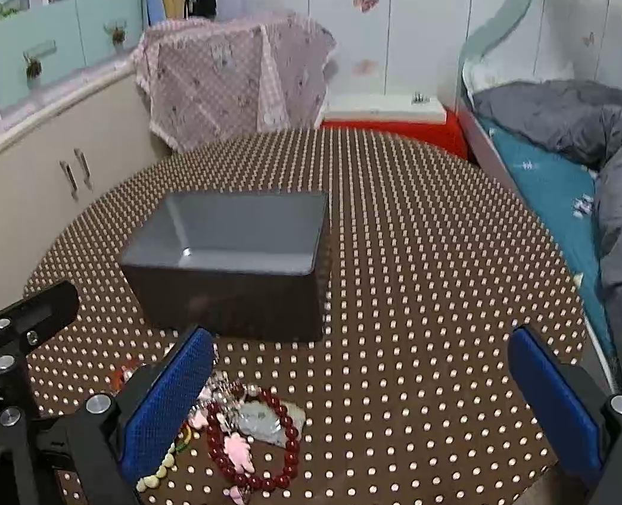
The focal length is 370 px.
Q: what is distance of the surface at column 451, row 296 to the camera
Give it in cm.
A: The surface at column 451, row 296 is at a depth of 27.4 centimetres.
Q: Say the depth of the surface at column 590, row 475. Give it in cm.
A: The surface at column 590, row 475 has a depth from the camera of 4.7 centimetres.
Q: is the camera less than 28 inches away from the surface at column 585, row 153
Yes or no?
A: no
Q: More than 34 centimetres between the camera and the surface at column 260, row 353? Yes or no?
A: no
